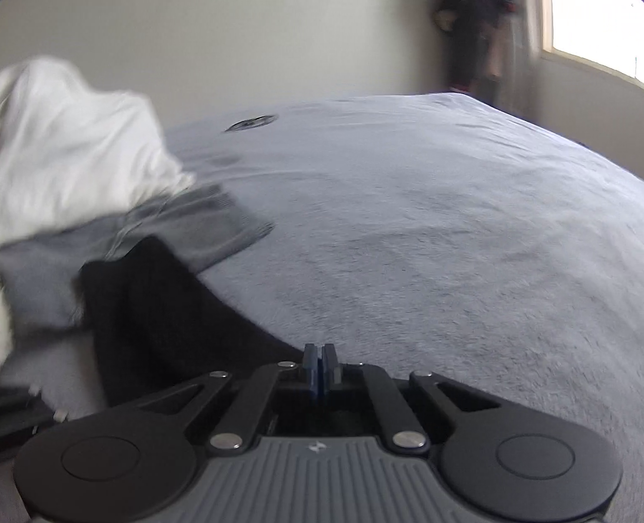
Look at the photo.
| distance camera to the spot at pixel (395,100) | 88 cm |
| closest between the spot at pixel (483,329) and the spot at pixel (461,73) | The spot at pixel (483,329) |
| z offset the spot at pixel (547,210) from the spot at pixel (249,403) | 24 cm |
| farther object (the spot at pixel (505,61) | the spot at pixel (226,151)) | The spot at pixel (505,61) |
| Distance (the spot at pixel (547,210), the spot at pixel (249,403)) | 40 cm |
